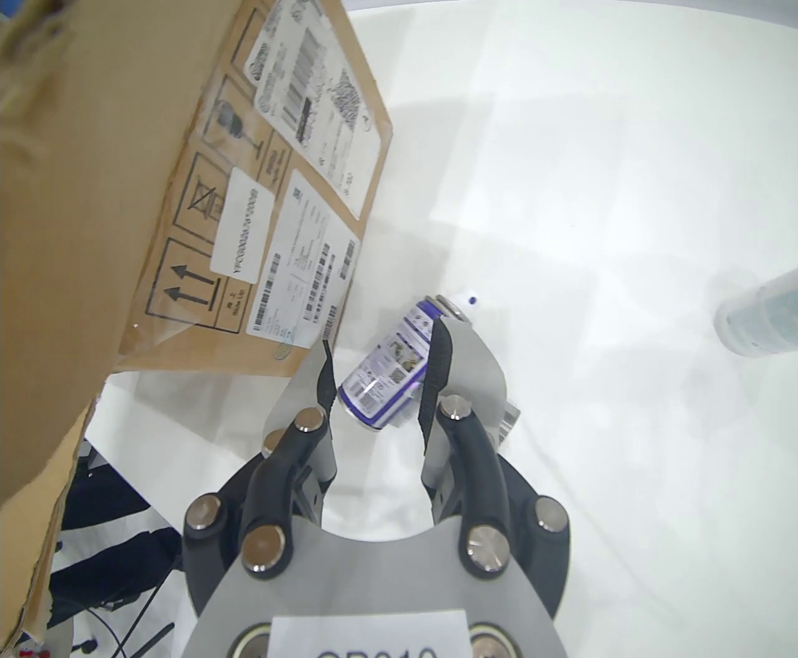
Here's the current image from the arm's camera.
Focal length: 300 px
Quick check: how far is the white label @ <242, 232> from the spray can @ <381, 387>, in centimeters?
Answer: 11.9
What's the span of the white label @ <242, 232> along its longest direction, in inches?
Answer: 2.0
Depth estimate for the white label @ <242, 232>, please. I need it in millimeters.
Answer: 152
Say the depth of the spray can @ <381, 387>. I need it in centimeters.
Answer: 19.4
